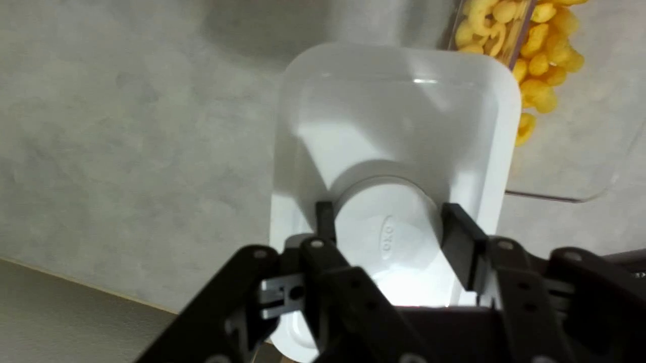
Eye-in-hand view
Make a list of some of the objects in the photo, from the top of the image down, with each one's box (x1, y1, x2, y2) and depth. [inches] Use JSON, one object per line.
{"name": "clear plastic container", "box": [507, 0, 646, 202], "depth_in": 16.5}
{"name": "clear plastic container", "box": [449, 0, 536, 69], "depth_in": 12.6}

